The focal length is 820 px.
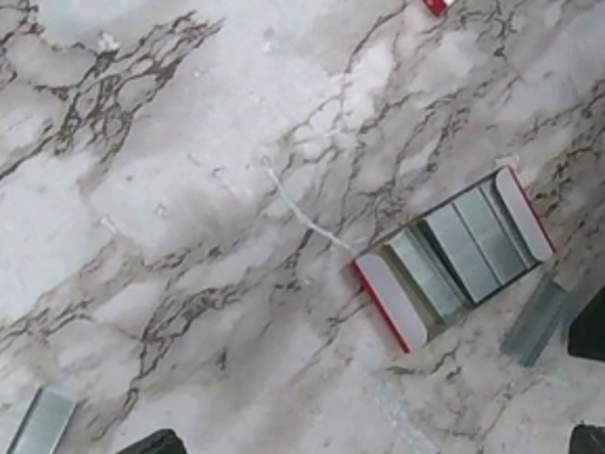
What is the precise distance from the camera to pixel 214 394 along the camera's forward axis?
10.94 inches

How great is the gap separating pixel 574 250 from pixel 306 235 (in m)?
0.108

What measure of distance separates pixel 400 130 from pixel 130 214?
0.100m

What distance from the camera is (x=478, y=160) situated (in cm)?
31.2

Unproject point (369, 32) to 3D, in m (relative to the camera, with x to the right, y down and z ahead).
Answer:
(0.025, -0.070, 0.309)

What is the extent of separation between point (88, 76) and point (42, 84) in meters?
0.014

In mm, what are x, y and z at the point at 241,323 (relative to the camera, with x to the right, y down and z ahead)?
(-20, 33, 284)

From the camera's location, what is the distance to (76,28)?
0.939 feet

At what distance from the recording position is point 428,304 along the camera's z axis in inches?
11.57

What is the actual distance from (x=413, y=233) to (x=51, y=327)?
4.91 inches

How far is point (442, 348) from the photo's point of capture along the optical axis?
298 mm

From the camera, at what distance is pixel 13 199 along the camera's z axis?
0.898ft

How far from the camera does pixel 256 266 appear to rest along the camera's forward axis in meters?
0.287

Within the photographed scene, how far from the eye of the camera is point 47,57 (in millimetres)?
283

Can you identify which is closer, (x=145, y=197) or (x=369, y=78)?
(x=145, y=197)

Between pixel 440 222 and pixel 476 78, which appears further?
pixel 476 78

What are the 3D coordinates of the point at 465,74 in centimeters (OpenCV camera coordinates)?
(6.2, -5.7, 31.6)

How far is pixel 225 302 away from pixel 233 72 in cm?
7.9

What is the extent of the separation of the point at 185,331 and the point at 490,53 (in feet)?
0.511

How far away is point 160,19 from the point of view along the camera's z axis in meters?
0.293

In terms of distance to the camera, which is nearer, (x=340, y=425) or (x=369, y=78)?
(x=340, y=425)
